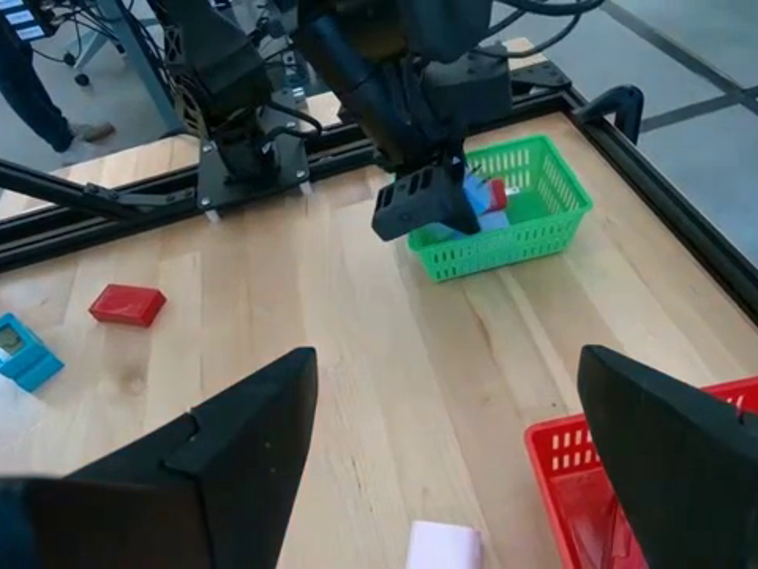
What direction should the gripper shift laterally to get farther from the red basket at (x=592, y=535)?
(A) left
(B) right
(A) left
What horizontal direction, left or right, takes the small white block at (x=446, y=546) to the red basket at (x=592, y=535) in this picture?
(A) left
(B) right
(B) right
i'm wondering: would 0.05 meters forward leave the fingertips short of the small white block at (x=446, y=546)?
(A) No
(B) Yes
(B) Yes
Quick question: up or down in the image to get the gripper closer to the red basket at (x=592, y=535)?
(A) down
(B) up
(A) down
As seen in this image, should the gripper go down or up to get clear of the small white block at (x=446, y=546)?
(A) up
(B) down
(A) up
